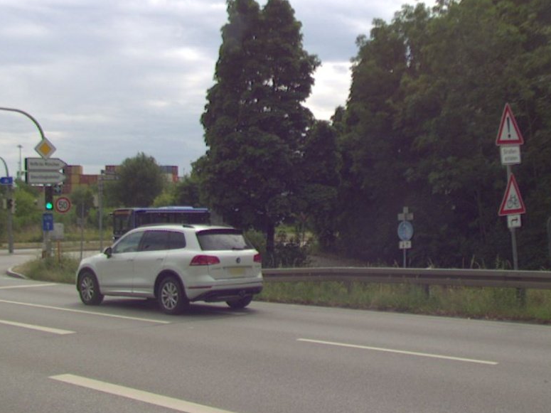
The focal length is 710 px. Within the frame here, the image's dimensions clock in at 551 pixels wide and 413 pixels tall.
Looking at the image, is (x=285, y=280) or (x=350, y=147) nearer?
(x=285, y=280)

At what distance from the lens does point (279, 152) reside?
1054 inches

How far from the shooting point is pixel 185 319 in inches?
505

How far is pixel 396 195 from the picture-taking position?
34.2 m

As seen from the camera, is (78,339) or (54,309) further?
(54,309)

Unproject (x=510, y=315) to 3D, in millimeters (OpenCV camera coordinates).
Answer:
(4050, 1830, 12155)

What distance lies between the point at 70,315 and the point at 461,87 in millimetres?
17204

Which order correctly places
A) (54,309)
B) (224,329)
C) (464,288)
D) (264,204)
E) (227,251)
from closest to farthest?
(224,329) → (227,251) → (464,288) → (54,309) → (264,204)

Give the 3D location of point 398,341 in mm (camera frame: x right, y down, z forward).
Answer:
(1731, 1845, 9924)

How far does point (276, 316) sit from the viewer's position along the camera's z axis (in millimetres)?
13113

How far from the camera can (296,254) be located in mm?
12997

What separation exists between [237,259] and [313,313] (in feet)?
7.61

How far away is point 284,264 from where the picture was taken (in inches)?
491

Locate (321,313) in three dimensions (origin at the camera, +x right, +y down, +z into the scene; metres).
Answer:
(0.86, 1.99, 13.43)

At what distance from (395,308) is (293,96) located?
628 inches

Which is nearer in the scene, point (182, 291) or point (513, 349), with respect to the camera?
point (513, 349)

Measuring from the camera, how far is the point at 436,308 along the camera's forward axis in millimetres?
13123

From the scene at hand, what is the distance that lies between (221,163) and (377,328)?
17.4m

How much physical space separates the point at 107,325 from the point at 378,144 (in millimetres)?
20657

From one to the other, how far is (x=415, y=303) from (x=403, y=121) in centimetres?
1689

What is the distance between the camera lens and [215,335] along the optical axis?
10408 millimetres

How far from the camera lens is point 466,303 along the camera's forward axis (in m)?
12.9

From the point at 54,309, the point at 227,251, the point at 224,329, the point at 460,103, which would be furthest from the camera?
the point at 460,103
